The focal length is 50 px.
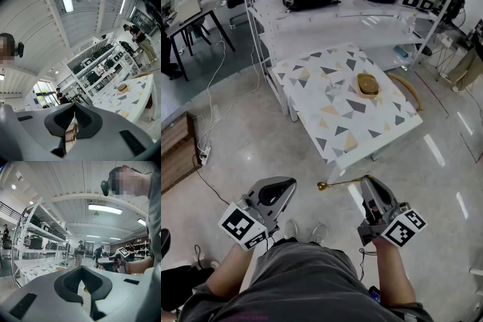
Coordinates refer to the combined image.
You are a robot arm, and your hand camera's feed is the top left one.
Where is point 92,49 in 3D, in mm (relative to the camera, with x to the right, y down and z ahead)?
(410, -1031, 1416)

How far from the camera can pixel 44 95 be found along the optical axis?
4.108m

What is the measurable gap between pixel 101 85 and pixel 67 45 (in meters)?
3.102

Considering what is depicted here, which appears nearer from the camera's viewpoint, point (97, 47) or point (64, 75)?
point (97, 47)

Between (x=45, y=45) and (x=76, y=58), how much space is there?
4.092 feet

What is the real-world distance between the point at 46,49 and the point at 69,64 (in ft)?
3.767

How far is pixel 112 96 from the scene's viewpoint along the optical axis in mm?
609

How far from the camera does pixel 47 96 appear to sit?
4.489m

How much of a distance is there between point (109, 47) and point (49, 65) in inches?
101.25

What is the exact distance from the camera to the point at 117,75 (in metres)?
1.575

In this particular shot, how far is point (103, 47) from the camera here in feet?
4.318

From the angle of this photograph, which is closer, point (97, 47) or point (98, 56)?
point (98, 56)

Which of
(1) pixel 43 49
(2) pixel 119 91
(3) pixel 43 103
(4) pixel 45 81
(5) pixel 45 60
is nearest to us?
(2) pixel 119 91

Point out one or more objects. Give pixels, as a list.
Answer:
- handle (75, 122)
- brown cup (122, 87)

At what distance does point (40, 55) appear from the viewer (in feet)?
4.343

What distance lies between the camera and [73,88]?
6.361m

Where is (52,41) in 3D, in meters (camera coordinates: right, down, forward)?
(-0.958, -1.417, 1.246)

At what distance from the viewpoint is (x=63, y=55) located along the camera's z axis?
1992 millimetres
